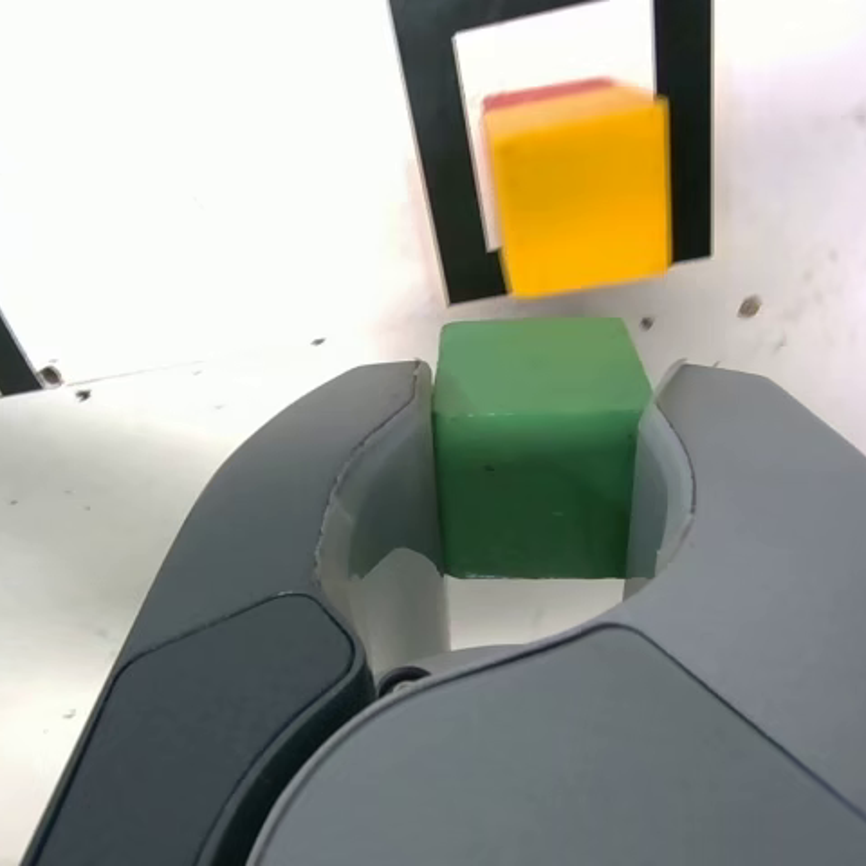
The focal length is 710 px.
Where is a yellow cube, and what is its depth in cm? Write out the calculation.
Location: (581, 192)
Edges: (491, 198), (668, 171)
Span in the image = sqrt((668 - 491)^2 + (198 - 171)^2) = 179 px
Physical span: about 4.2 cm
Depth = focal length * physical span / span in the image = 710 * 4.2 / 179 = 16.7 cm
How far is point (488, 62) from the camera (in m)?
0.22
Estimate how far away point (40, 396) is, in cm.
28.8
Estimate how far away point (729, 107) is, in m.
0.23
